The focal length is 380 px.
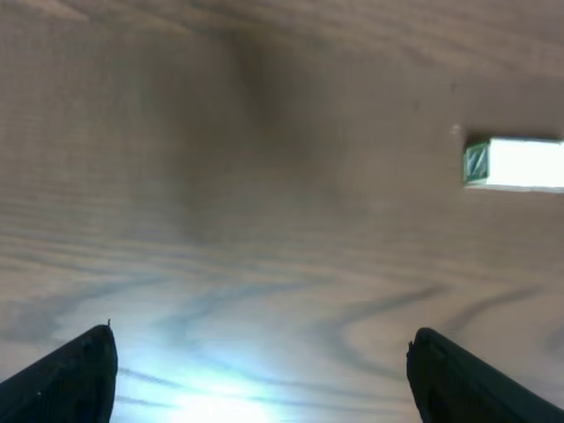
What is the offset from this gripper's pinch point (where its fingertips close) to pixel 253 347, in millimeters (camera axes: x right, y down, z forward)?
(-15, 63, 176)

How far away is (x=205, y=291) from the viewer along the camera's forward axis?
0.879 feet

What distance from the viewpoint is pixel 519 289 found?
0.32 meters

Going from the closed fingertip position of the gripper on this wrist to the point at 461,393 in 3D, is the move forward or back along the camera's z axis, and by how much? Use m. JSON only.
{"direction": "back", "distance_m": 0.022}

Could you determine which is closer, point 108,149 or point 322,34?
point 108,149

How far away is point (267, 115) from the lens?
11.32 inches

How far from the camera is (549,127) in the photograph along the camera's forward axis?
1.095 ft

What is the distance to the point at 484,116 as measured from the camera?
0.32 m

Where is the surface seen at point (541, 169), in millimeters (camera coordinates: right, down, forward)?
(194, -31, 293)

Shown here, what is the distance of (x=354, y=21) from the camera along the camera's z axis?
307 millimetres

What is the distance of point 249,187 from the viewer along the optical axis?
28.0cm

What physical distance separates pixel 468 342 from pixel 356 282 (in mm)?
103

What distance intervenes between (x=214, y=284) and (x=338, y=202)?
111 mm

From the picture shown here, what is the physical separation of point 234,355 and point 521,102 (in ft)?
1.02

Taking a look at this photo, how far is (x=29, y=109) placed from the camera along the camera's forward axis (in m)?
0.26

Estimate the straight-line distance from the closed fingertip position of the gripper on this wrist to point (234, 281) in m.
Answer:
0.18

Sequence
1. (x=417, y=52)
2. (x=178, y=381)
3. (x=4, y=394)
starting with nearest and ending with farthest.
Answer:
(x=4, y=394) → (x=178, y=381) → (x=417, y=52)

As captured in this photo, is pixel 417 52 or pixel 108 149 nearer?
pixel 108 149

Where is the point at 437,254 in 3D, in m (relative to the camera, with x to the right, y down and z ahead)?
(0.121, 0.034, 0.304)

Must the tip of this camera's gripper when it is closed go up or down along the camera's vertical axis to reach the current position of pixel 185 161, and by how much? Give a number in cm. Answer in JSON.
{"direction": "up", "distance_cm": 7.0}

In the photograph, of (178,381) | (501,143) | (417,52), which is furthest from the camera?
(417,52)

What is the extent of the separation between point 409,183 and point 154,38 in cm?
22.3

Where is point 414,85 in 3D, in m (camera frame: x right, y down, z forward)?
(0.106, -0.102, 0.313)

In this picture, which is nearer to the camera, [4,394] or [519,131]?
[4,394]

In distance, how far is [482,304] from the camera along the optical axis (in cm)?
30.8

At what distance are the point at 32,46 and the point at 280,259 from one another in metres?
0.23

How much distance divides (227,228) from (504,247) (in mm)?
224
